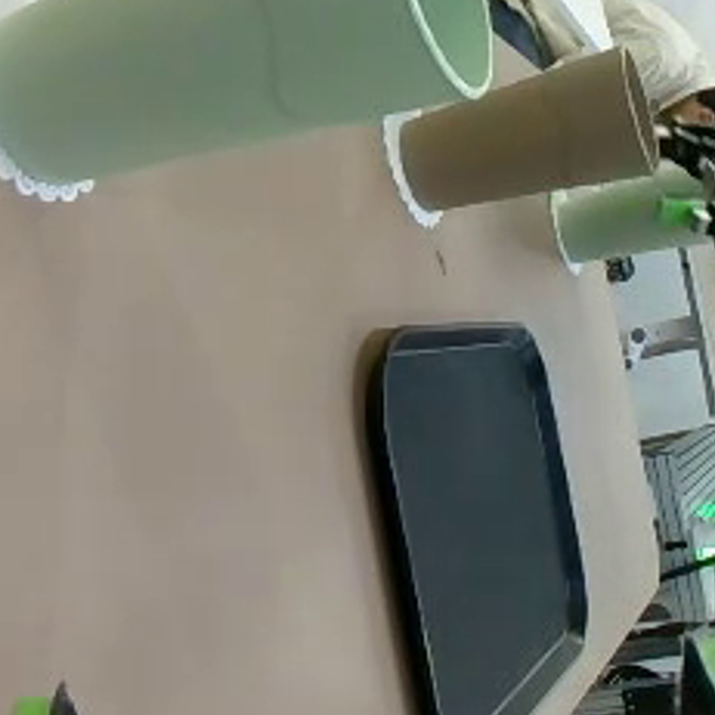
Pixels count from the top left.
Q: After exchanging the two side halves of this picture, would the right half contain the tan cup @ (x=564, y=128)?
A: no
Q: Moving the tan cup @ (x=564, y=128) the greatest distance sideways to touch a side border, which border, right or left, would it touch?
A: left
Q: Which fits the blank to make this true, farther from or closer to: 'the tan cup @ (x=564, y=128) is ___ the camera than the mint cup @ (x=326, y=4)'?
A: farther from
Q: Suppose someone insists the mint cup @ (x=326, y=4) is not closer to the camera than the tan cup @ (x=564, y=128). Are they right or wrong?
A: wrong
